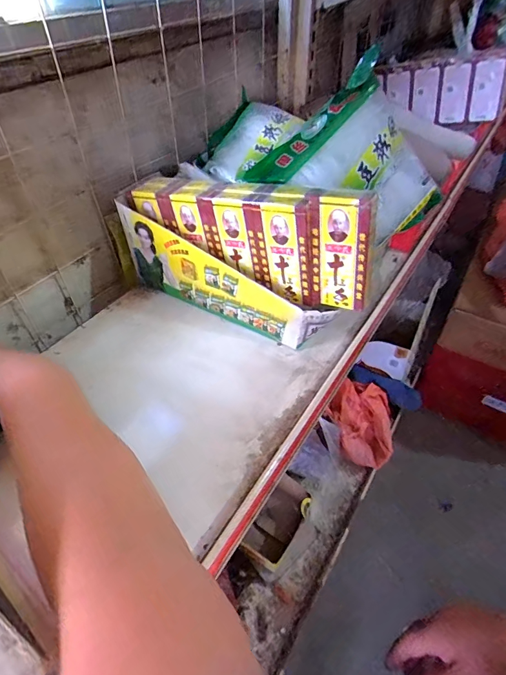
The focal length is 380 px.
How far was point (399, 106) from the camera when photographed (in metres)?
0.84

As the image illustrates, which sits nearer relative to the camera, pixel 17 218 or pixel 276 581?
pixel 17 218

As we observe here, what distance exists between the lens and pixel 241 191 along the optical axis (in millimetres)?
404

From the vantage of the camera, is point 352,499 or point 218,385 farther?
point 352,499

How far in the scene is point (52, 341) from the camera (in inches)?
18.91

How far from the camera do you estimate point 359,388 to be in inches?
29.41

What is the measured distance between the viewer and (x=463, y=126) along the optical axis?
78.9 centimetres

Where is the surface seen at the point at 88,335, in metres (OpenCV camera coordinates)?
(-0.197, -0.003, 0.458)

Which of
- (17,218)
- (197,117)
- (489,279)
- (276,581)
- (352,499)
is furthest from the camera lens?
(489,279)

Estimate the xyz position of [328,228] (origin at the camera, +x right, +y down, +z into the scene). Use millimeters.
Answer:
(72, -104, 366)

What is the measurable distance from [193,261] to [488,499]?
2.645ft

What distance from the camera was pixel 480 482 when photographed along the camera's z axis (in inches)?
32.59

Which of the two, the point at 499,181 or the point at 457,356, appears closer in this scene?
the point at 457,356

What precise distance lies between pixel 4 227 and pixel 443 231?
0.98 metres

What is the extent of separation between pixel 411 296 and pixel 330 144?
468 millimetres

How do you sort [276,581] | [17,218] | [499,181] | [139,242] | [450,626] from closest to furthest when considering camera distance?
[450,626], [17,218], [139,242], [276,581], [499,181]

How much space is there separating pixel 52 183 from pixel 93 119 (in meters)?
0.08

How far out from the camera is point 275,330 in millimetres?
422

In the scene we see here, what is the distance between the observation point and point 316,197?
0.35 metres

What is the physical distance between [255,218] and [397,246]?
247mm

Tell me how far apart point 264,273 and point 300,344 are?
0.09m

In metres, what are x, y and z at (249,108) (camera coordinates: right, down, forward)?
(-0.005, -0.317, 0.529)

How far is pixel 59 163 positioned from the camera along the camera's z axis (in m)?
0.41
